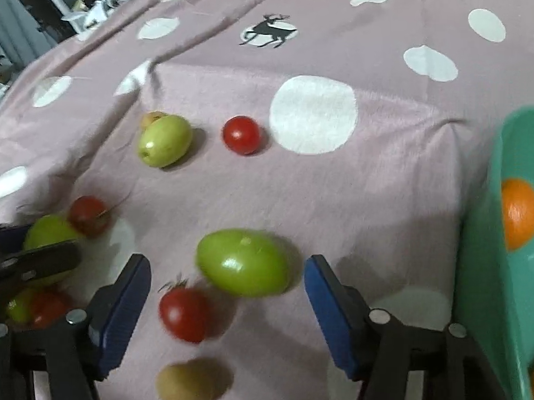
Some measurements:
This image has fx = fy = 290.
Question: Ranking the objects by how close they appear to the image's bottom edge, closest first, does the green fruit located at (243,262) rank above the little brown fruit located at (185,383)?
Answer: no

Question: Where, right or left, would the small red tomato located at (183,313) be in a left-right mirrored copy of the picture?
Answer: right

Question: Which half of a non-mirrored copy of this photo contains the little brown fruit located at (185,383), left or right?
Answer: left

